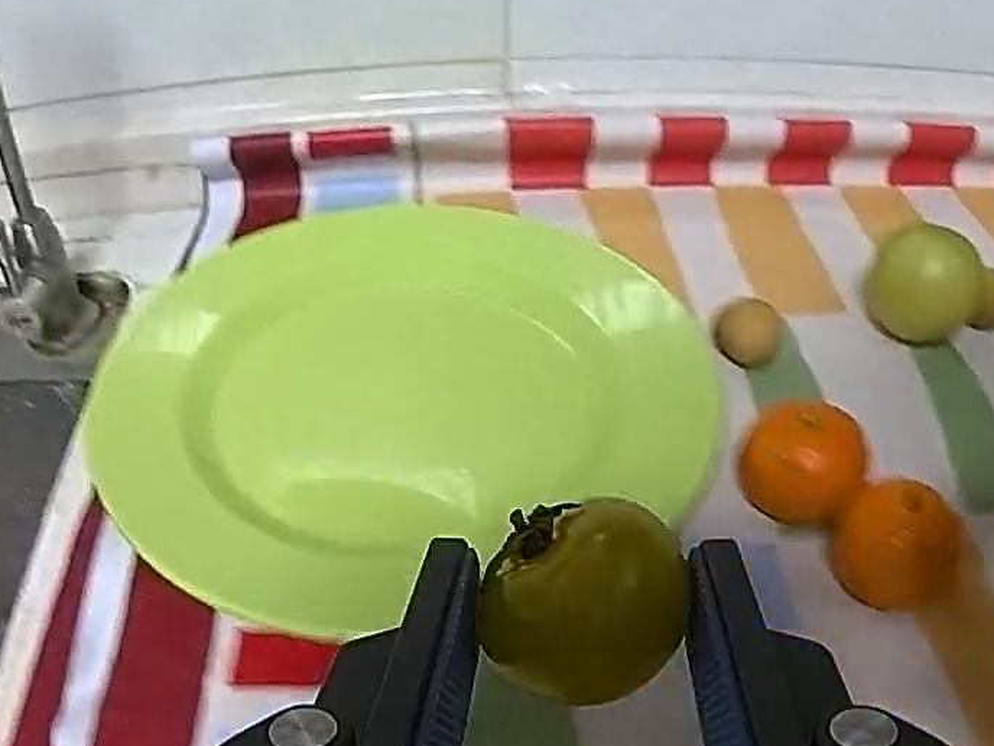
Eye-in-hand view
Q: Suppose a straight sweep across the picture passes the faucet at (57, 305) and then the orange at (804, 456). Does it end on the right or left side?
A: right
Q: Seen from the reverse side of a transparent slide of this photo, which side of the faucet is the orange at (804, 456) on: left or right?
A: left
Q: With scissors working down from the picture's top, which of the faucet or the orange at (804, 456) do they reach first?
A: the faucet
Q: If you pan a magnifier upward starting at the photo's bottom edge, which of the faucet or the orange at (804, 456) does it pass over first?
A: the orange
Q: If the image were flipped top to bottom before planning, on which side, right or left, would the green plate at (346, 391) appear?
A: left
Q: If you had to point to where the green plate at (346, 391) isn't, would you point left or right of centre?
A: right
